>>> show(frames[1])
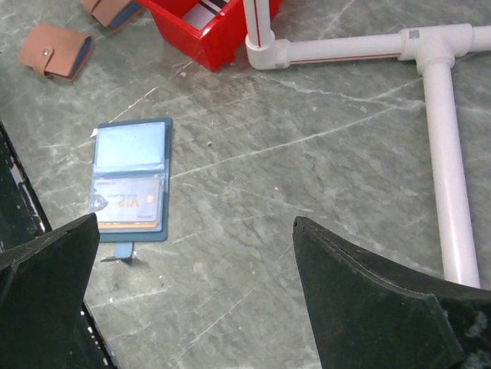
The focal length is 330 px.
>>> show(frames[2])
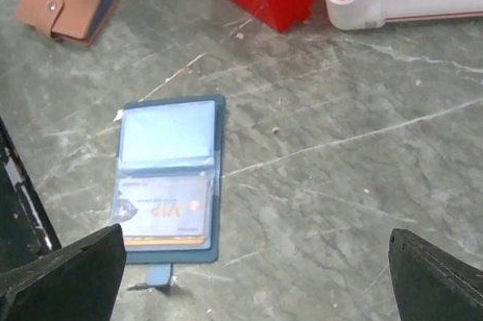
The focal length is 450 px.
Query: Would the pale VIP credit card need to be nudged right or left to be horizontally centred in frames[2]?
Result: right
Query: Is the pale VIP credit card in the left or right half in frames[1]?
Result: left
